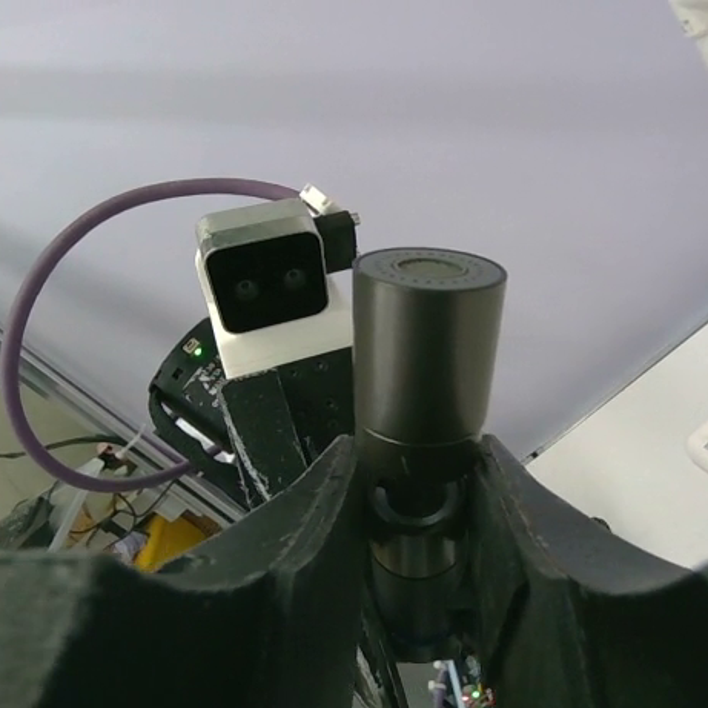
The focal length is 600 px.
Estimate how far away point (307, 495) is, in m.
0.100
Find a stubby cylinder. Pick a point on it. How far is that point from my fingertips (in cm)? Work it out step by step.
Where the fingertips would meet: at (418, 446), depth ≈ 14.9 cm
Stubby cylinder: at (427, 303), depth ≈ 9.9 cm
Ahead = object depth − fingertip depth = 9.9 − 14.9 = -5.0 cm
Right of the fingertips ≈ 0.2 cm
Down from the fingertips ≈ -3.0 cm
Total distance = √(ahead² + right² + down²) = √((-5.0)² + 0.2² + (-3.0)²) = 5.8 cm
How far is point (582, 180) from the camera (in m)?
0.715
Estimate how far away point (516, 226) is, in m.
0.726
